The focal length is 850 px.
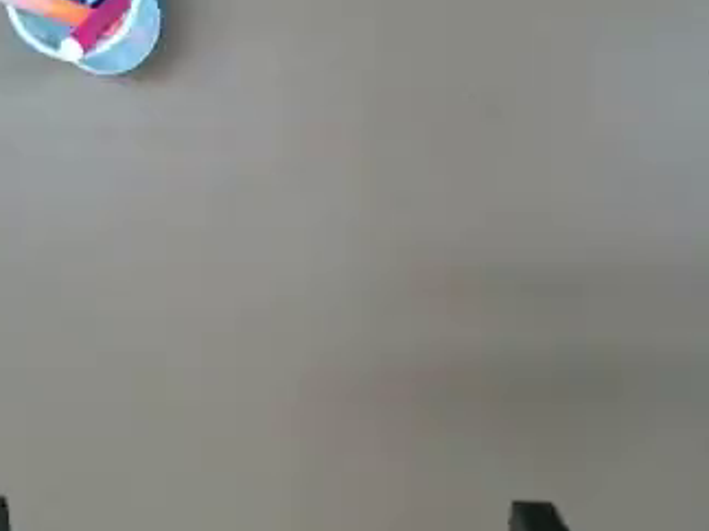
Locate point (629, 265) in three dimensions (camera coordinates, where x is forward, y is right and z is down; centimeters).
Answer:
(67.1, 21.3, 0.0)

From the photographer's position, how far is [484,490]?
683 mm

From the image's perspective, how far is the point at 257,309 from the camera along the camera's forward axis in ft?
2.16

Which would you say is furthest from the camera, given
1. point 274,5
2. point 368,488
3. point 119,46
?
point 368,488

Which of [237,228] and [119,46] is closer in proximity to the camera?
[119,46]

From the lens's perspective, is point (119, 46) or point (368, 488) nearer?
point (119, 46)

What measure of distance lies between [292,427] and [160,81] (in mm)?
286

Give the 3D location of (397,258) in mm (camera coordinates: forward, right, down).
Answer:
(660, 32, -5)

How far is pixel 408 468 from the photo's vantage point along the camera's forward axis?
0.68 meters

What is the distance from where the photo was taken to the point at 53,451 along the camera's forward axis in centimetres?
66.1

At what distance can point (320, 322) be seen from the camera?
2.170ft

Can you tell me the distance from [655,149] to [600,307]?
0.13 meters

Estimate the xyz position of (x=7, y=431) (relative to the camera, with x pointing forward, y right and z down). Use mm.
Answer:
(657, -273, 131)

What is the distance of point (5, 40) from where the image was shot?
62.6 cm

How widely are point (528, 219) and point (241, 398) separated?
0.26 meters

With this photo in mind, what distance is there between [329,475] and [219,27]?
1.175 ft

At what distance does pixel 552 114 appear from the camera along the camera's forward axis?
65.6 cm

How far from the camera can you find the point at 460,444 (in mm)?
678

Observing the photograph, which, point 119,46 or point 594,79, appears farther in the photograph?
point 594,79

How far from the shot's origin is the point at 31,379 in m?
0.65

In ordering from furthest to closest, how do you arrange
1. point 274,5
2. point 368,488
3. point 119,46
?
point 368,488, point 274,5, point 119,46

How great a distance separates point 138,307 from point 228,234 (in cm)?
9.0

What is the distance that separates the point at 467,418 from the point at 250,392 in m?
0.17
